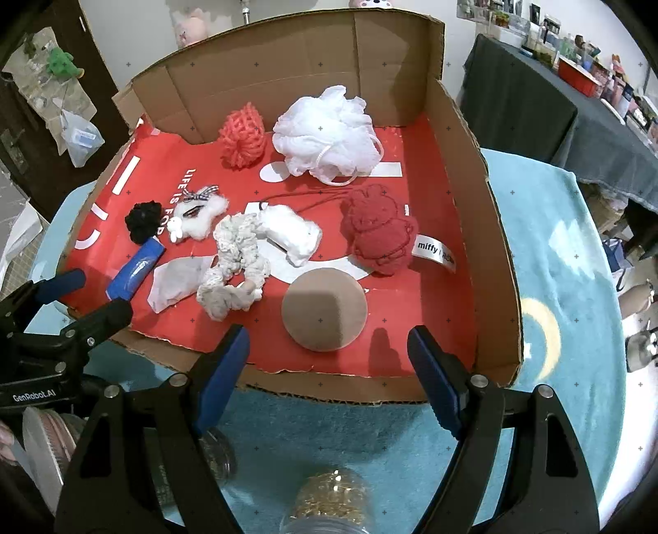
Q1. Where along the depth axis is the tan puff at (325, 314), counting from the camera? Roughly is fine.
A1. 15 centimetres

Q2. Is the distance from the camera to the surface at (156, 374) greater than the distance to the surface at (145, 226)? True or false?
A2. false

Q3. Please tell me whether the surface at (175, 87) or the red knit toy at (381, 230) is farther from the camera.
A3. the surface at (175, 87)

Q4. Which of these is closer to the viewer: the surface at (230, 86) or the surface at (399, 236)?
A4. the surface at (399, 236)

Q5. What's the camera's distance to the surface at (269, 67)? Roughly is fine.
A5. 20 centimetres

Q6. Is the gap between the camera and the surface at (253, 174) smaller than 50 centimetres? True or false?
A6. true

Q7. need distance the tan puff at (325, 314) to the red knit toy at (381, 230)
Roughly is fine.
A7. 6 centimetres

